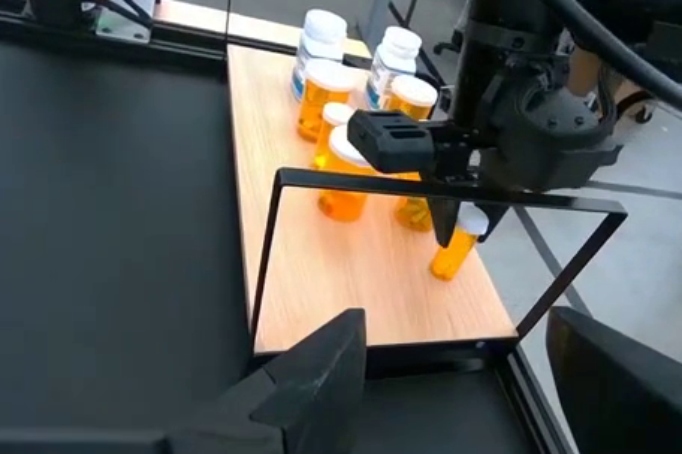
Question: After the wrist spins the camera 360 degrees about its viewing axis, where does the orange white-capped medicine bottle @ (x=471, y=227) appear, left or right? Return JSON.
Answer: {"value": "right"}

Question: Suppose the picture is shown in a mirror. Does the orange white-capped medicine bottle @ (x=471, y=227) then appear on the right? Return JSON.
Answer: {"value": "no"}

